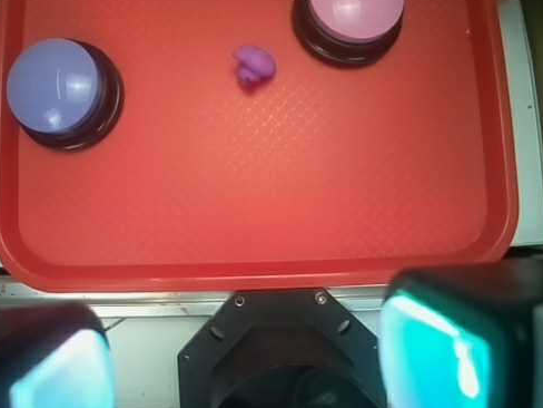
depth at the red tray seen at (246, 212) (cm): 29
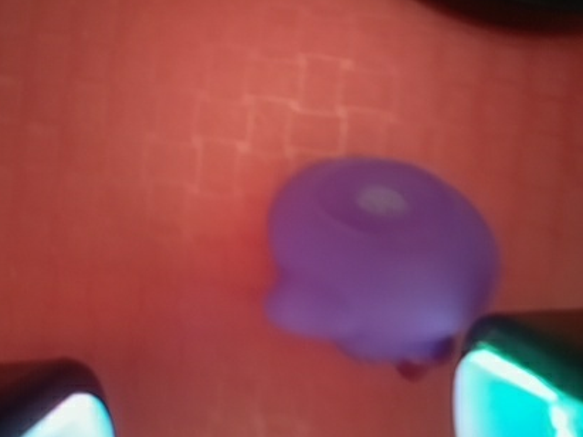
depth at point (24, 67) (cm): 9
